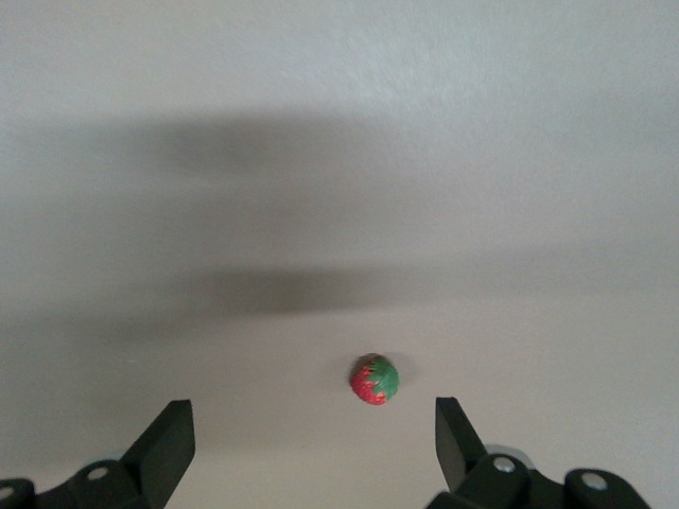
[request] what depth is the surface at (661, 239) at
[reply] 28.3 cm
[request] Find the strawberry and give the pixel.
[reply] (376, 380)
